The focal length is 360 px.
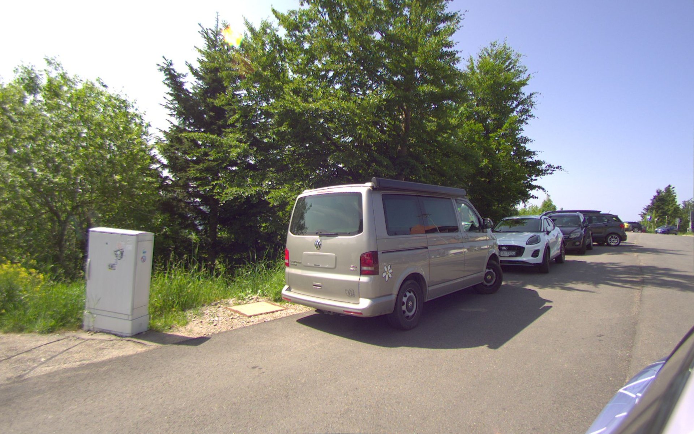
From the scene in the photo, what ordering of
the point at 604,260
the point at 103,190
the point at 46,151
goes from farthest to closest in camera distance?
the point at 604,260 → the point at 103,190 → the point at 46,151

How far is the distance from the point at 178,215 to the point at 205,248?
1.61 metres

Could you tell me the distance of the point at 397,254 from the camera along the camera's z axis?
4674 millimetres

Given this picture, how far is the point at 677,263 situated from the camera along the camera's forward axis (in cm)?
1066

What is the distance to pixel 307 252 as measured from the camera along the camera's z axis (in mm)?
5066

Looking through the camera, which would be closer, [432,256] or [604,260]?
[432,256]

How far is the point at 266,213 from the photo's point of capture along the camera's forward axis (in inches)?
413

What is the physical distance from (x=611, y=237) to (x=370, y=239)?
1874 cm

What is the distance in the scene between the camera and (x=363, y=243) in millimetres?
4477

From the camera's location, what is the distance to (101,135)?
9.40m

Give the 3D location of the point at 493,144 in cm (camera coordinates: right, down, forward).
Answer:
(660, -288, 1568)

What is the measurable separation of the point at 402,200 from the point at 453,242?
137 centimetres

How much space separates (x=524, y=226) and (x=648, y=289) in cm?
537

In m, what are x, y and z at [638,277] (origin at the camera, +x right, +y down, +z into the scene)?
(6.90, 1.44, 8.36)

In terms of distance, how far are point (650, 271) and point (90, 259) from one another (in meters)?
12.0

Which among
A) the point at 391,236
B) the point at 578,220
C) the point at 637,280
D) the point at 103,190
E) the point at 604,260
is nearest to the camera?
the point at 391,236

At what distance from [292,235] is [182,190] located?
24.6 ft

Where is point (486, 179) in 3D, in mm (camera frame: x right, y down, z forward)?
(7383, -1648, 18405)

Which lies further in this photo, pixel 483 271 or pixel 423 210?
pixel 483 271

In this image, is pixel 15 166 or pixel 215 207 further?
pixel 215 207

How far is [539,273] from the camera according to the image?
366 inches

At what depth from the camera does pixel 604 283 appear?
775 cm

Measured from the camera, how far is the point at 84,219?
11.0m
